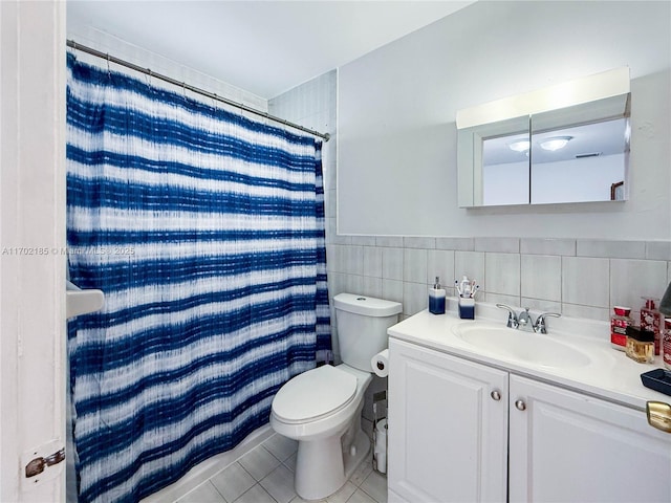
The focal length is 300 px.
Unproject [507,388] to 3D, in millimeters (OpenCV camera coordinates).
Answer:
(576, 457, 1004)

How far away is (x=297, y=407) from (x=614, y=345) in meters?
1.28

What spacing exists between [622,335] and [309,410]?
49.0 inches

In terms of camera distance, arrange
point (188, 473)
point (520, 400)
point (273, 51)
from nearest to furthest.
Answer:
1. point (520, 400)
2. point (188, 473)
3. point (273, 51)

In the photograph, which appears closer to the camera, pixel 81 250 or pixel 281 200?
pixel 81 250

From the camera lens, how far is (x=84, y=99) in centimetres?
109

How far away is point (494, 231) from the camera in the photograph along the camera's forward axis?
1420 millimetres

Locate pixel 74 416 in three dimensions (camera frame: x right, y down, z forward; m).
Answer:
(-0.95, 0.60, 1.10)

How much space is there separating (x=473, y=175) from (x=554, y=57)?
0.55m

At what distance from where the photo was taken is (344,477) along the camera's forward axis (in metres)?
1.52

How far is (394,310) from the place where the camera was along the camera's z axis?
5.53ft

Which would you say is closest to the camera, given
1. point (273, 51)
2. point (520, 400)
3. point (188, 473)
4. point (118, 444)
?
point (520, 400)

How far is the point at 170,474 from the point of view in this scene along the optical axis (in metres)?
1.36

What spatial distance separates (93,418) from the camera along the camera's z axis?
1.13 metres

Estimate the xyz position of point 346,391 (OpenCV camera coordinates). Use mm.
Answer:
(55, 694, 1491)

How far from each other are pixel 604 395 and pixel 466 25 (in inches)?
64.9

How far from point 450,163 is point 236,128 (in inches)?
43.7

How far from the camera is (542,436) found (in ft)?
3.09

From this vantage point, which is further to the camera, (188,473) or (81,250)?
(188,473)

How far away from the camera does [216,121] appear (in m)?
1.47

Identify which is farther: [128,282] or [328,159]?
[328,159]

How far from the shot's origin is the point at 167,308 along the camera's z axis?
1.33 m

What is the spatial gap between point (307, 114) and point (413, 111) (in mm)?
869
